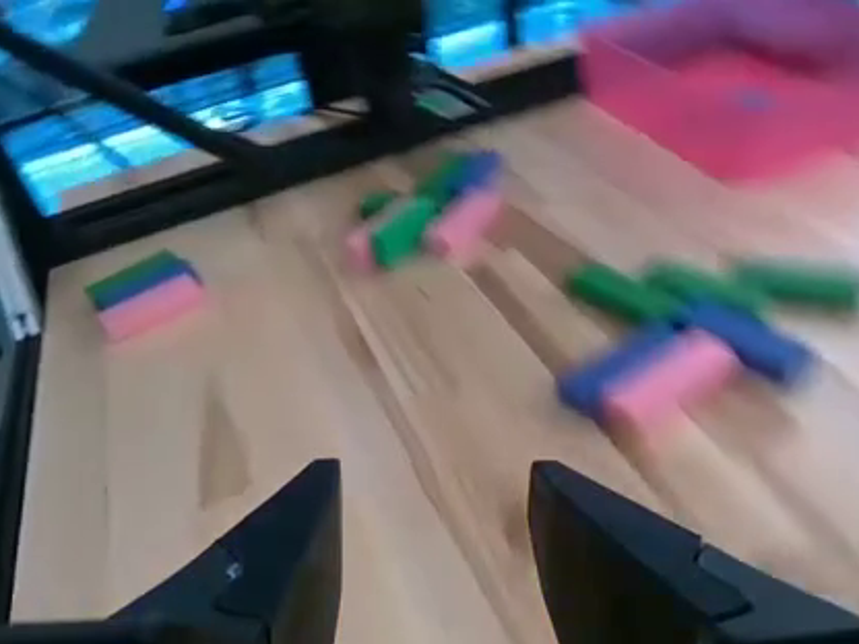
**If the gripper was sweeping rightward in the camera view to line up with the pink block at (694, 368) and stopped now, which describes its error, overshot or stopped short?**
stopped short

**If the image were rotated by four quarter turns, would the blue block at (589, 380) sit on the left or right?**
right

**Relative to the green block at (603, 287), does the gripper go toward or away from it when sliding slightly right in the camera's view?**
toward

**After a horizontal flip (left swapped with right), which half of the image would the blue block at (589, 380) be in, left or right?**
left

